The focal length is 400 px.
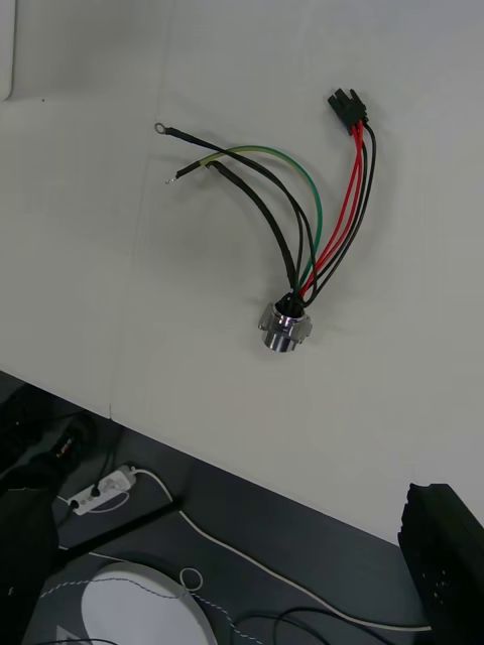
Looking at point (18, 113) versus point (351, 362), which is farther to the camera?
point (18, 113)

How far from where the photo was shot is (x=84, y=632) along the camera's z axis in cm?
159.9

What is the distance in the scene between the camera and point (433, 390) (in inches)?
10.45

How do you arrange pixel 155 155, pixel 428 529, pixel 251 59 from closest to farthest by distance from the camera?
pixel 428 529 < pixel 251 59 < pixel 155 155

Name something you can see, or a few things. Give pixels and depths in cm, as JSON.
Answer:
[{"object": "socket", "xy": [285, 330], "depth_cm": 26.3}]

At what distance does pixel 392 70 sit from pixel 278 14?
80 mm

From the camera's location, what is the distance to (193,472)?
1245 millimetres

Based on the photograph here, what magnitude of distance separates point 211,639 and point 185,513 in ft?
1.57

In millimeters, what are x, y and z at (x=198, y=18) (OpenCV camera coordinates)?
(-27, -202, 261)

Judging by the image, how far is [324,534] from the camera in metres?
1.13

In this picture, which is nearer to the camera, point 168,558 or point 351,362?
point 351,362

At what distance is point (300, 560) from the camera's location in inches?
46.20

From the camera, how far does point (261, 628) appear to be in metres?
1.28

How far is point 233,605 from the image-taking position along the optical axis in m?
1.29

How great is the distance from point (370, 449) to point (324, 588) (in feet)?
3.73

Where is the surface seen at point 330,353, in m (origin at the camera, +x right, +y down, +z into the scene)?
(0.065, 0.023, 0.283)

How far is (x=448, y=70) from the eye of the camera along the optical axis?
225 millimetres

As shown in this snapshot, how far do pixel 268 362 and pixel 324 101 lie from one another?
18.1 centimetres
